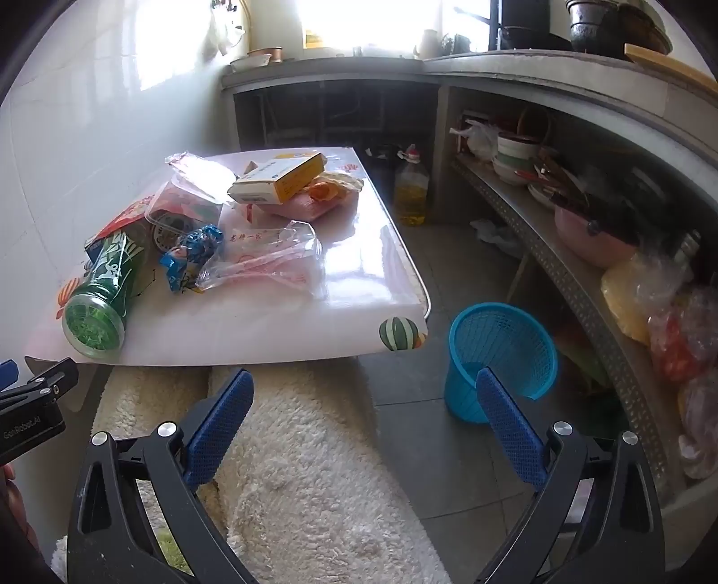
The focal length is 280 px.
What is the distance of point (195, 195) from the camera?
255mm

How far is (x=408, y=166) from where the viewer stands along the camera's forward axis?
1076 millimetres

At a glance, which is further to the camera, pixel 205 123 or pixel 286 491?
pixel 205 123

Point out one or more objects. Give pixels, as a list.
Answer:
- blue mesh basket [501, 360]

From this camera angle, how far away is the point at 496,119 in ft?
2.850

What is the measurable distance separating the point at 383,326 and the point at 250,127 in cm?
150.8

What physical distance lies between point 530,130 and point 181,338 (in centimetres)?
131.5

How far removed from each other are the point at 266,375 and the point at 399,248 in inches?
7.22

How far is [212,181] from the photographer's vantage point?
290 millimetres

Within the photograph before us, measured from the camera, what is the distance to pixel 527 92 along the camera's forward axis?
15.51 inches

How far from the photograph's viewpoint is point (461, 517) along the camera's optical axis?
426 millimetres

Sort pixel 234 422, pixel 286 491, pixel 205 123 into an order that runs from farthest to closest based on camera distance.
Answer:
1. pixel 205 123
2. pixel 286 491
3. pixel 234 422

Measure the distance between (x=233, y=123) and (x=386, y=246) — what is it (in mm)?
1256

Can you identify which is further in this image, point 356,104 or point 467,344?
point 356,104

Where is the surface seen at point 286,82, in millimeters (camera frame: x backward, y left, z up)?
(-916, 369, 947)

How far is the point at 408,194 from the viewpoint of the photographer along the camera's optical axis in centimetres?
113.8

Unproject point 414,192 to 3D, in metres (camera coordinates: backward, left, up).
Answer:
(-1.128, -0.198, 0.449)

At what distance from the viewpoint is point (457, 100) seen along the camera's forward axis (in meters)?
0.834
